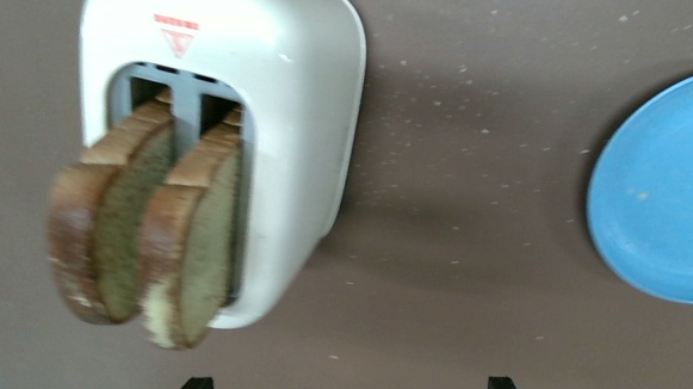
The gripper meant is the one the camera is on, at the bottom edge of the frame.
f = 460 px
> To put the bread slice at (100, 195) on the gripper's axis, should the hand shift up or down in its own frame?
up
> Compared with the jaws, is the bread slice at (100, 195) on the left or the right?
left
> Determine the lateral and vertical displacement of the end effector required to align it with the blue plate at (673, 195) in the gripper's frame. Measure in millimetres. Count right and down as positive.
[250, -57]
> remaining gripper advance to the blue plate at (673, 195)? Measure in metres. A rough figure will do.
0.22
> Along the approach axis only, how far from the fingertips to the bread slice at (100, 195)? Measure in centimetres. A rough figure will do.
5
